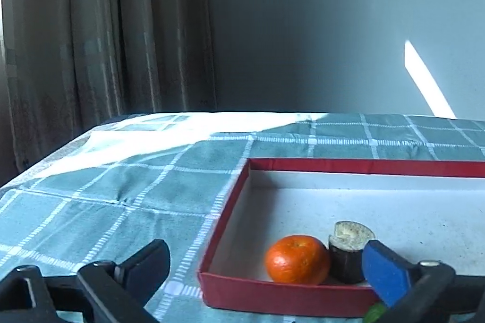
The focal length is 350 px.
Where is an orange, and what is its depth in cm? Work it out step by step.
Location: (296, 259)
Endpoints: (264, 257), (330, 261)
Span in pixels = √((330 - 264)² + (261 - 257)²) = 66 px
Actual span ≈ 4.5 cm
Depth = focal length × actual span / span in pixels = 350 × 4.5 / 66 = 23.9 cm
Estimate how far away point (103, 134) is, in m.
0.593
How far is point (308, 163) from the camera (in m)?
0.376
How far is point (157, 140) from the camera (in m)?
0.547
